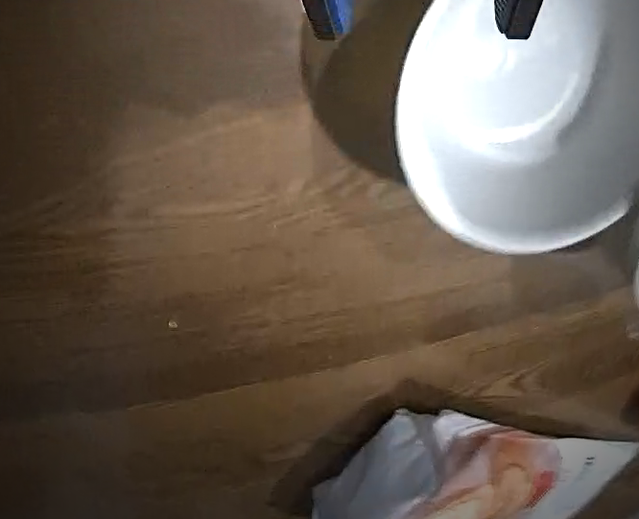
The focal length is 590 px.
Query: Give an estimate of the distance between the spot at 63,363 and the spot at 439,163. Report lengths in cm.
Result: 19.5 centimetres
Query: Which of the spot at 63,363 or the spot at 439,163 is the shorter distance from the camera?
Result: the spot at 439,163
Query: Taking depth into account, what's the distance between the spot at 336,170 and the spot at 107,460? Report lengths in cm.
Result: 21.0 centimetres
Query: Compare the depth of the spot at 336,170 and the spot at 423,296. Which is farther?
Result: the spot at 423,296
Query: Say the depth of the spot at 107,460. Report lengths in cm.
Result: 30.5 centimetres
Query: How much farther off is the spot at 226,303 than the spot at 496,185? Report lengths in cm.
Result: 4.2 centimetres
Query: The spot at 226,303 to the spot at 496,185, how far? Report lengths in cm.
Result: 12.4 centimetres
